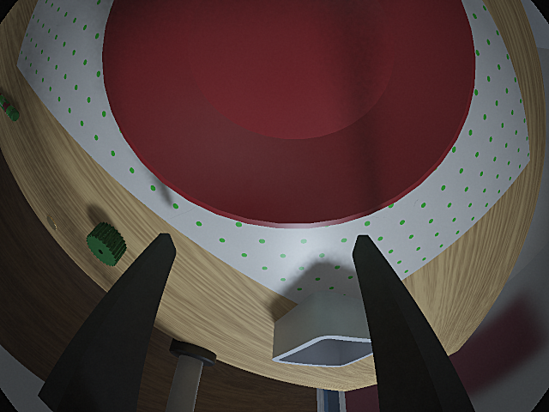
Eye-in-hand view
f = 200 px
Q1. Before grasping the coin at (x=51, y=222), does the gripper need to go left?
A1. Yes.

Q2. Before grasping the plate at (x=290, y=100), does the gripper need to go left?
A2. No.

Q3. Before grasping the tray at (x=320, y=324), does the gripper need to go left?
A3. No.

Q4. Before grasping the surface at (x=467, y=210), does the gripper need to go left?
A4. No.

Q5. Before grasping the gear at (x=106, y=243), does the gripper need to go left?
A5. Yes.

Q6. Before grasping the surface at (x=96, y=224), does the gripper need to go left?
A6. Yes.

